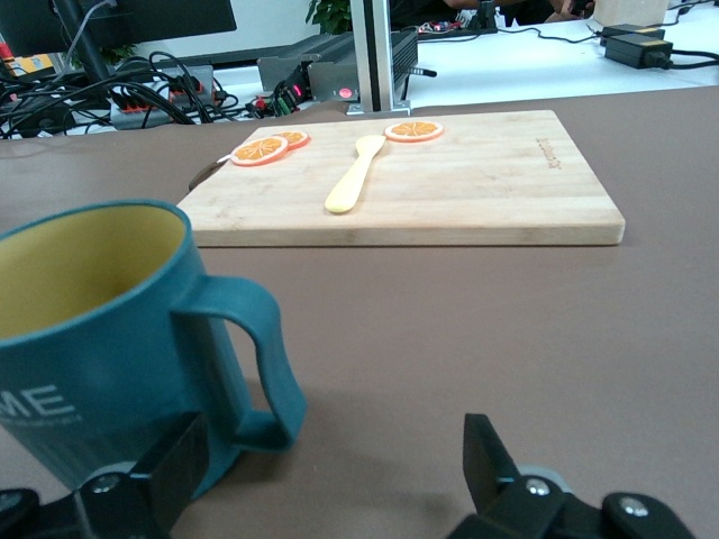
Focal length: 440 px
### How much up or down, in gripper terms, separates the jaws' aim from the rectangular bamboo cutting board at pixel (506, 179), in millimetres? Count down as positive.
-120

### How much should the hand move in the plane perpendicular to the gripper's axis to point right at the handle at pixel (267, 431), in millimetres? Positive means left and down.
[26, -1]

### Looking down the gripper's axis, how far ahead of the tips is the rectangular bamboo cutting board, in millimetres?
180

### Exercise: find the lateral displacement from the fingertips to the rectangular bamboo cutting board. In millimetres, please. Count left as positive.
-120

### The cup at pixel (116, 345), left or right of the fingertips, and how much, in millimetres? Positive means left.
53

